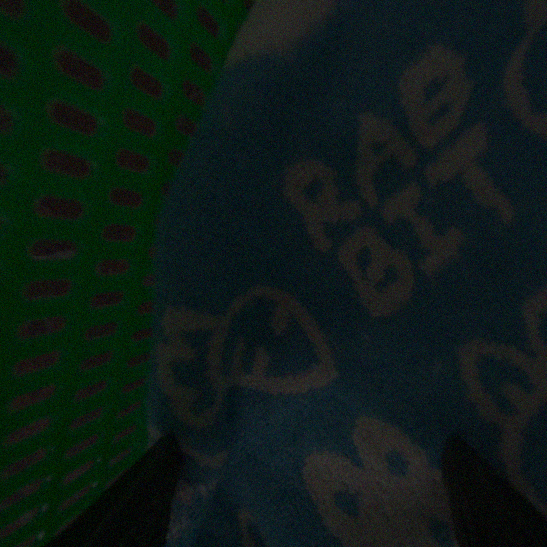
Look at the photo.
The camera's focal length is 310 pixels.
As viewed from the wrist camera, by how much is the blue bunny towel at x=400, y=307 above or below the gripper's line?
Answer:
0.038 metres up
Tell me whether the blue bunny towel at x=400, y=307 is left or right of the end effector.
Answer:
Right
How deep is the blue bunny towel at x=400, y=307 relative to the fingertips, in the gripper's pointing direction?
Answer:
0.016 metres
